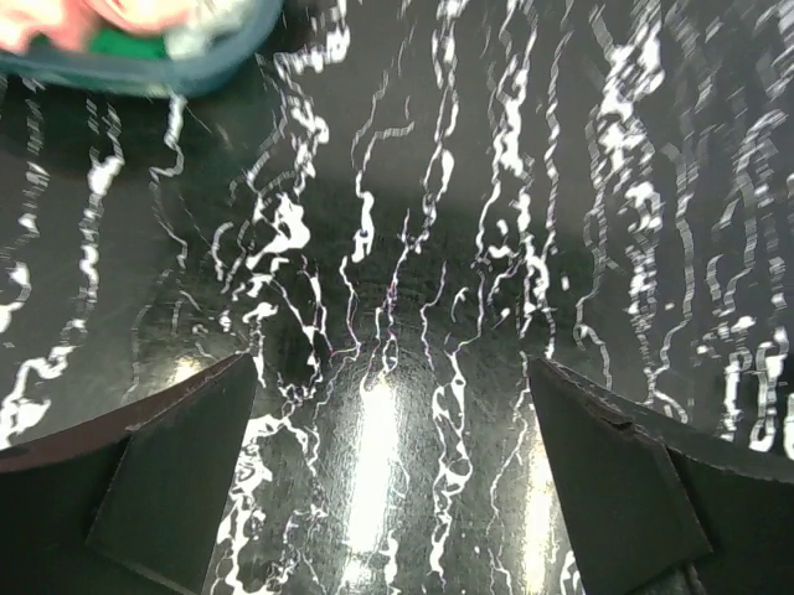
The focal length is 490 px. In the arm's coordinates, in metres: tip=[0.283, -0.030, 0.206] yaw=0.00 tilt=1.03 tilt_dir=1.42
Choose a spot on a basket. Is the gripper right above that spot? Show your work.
Basket: pixel (185, 76)
Where the gripper would land: (325, 368)
Gap right in the picture ≈ -0.092 m
Gap up in the picture ≈ 0.161 m
Picture right, in the arm's axes = (cos(yaw), sin(yaw)) = (cos(0.00), sin(0.00)) = (1.000, 0.000)
Picture up, in the arm's axes = (-sin(yaw), cos(yaw)) = (0.000, 1.000)
Move = gap right · picture right + gap up · picture up = -0.092 · (1.000, 0.000) + 0.161 · (0.000, 1.000) = (-0.092, 0.161) m
Goal = tip + move = (0.283, -0.030) + (-0.092, 0.161) = (0.191, 0.131) m
Distance to move = √((-0.092)² + 0.161²) = 0.185 m
Lined up (within 0.02 m)? 0.185 ≥ 0.02, so no
